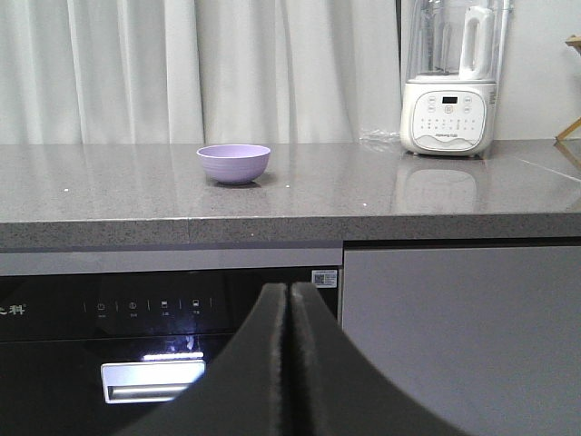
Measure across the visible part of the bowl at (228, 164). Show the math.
Actual size ~ 11.5 cm
Edge pixels: (201, 164), (267, 164)
Size in the image = 267 - 201 = 66 px
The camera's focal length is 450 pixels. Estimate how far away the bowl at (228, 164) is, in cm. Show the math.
Distance = focal length * actual size / size in the image = 450 * 11.5 / 66 = 78.4 cm
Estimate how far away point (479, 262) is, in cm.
70.0
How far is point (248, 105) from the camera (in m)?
1.238
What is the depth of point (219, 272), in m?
0.689
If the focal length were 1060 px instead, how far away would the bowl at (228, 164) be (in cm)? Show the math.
Distance = focal length * actual size / size in the image = 1060 * 11.5 / 66 = 184.7 cm
